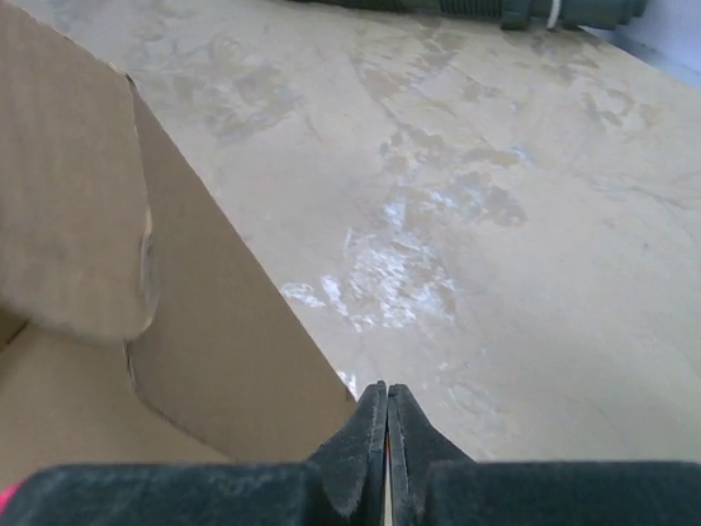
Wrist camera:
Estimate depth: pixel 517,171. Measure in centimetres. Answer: 39.0 cm
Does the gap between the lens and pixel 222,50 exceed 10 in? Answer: yes
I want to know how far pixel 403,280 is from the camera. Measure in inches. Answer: 14.2 in
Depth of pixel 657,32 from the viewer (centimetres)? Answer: 43.4 cm
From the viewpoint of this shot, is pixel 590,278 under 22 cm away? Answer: no
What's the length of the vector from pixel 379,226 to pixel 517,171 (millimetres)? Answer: 108 mm
